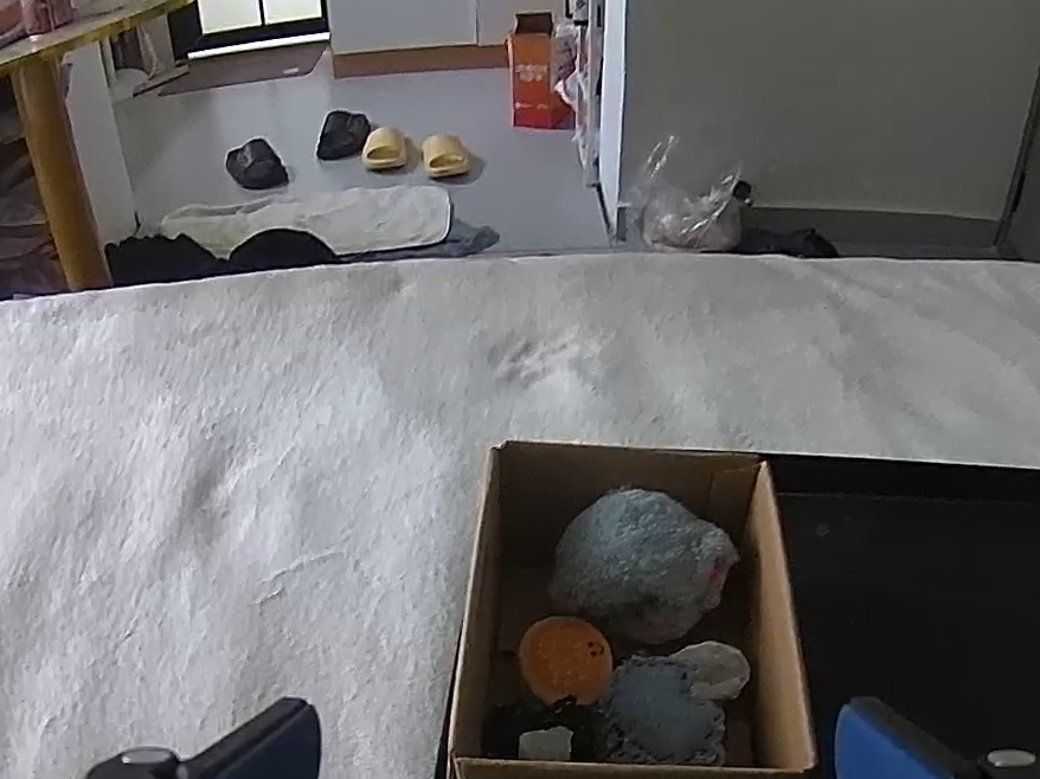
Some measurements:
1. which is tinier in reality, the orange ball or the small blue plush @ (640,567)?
The orange ball.
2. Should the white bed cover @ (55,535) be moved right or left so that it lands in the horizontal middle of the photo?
Right.
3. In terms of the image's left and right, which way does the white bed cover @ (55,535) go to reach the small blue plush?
Right.
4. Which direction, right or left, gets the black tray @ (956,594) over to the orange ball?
Left.
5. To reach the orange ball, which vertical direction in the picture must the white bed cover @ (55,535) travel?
Down.
